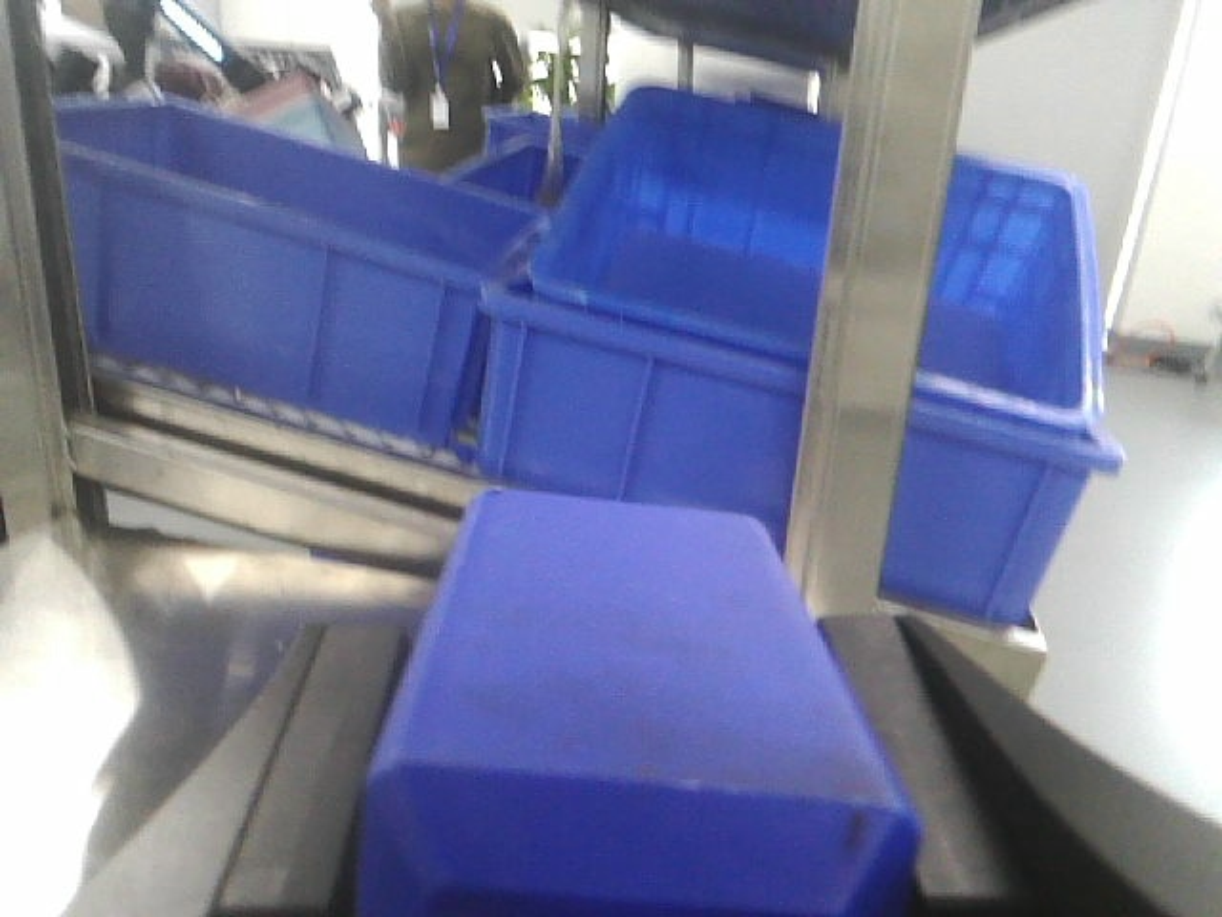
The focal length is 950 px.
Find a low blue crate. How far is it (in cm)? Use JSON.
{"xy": [625, 734], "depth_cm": 7.8}
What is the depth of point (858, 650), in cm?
10.5
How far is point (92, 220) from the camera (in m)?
0.79
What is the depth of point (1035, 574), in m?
0.69
